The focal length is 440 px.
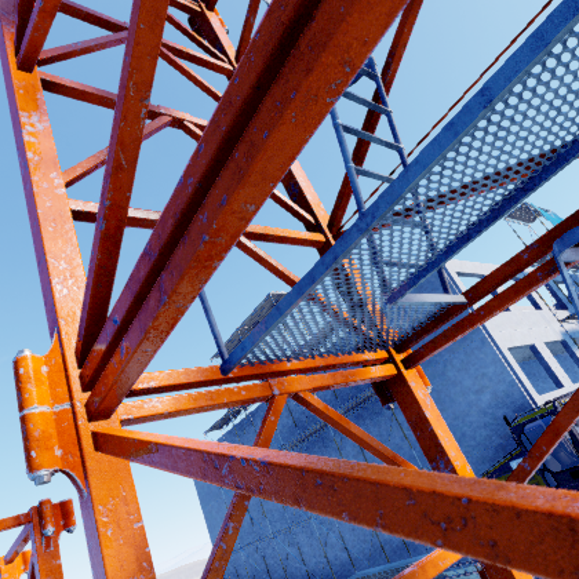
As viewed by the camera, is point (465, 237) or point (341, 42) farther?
point (465, 237)

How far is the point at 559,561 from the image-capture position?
514 millimetres

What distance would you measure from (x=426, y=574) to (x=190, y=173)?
2.45m

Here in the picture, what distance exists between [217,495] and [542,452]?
1394 inches

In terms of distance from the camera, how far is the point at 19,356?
1858 mm

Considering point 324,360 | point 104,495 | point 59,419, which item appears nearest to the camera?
point 104,495

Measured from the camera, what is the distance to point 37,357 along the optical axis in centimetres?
190

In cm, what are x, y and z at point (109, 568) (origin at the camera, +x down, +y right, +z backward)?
(103, -66, -153)

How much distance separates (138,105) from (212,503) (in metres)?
37.6

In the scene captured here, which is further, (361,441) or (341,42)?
(361,441)

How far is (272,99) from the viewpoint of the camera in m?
0.92

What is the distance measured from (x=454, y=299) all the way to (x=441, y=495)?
2.46m

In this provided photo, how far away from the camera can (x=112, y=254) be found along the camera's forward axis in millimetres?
1757

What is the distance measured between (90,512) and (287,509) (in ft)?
95.6

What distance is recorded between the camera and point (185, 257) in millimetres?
1185

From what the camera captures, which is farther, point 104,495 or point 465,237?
point 465,237

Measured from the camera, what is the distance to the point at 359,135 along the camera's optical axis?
3.04m

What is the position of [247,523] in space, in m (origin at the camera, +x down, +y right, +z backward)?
(16.88, -3.08, -30.67)

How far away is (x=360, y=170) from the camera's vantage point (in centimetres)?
284

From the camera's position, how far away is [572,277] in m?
31.8

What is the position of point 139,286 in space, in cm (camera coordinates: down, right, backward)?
(-1, -49, -141)

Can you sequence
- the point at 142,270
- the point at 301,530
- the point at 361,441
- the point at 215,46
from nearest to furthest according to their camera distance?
the point at 142,270
the point at 361,441
the point at 215,46
the point at 301,530

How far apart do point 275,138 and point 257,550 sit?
33.4m
